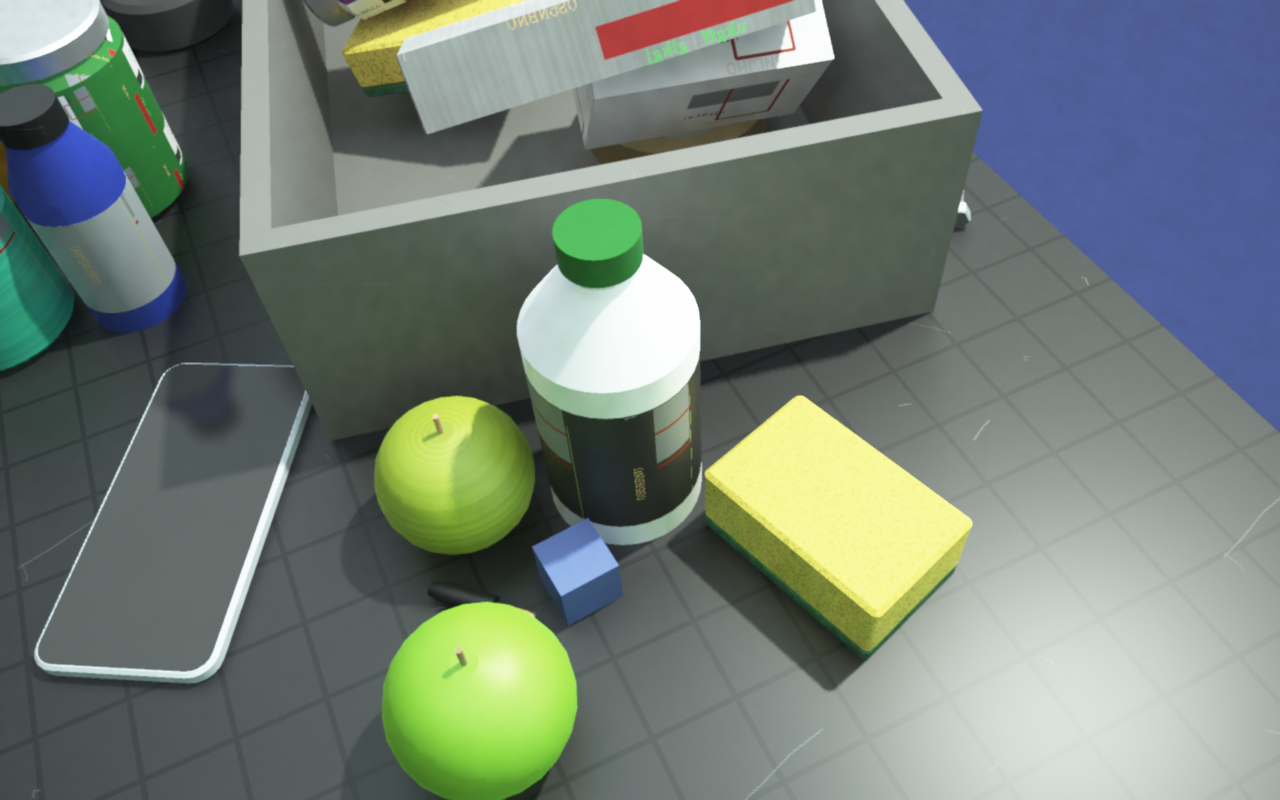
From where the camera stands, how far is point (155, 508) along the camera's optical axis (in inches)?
18.20

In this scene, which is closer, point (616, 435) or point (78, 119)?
point (616, 435)

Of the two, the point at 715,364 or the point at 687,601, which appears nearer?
the point at 687,601

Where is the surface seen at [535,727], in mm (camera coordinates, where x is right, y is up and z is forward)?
(-35, -109, 349)

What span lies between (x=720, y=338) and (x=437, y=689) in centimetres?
22.4

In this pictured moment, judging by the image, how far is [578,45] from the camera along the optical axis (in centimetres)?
46.3

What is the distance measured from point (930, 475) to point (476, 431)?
20.0cm

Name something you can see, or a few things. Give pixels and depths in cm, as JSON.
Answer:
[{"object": "bottle", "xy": [614, 378], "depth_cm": 36.3}, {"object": "cube", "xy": [578, 571], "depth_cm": 41.1}]

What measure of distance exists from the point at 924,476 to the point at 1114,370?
0.113 metres

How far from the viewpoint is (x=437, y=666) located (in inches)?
13.79

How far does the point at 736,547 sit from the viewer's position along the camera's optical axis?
0.440 m

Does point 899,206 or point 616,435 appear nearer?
point 616,435

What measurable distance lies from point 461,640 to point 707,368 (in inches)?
7.93

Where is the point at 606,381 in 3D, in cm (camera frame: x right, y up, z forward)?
(-1.2, 0.6, 36.4)

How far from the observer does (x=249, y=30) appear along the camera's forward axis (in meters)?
0.492

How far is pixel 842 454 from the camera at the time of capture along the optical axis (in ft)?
1.388

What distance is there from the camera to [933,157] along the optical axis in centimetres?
43.9

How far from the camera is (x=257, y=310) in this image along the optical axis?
54.6 cm
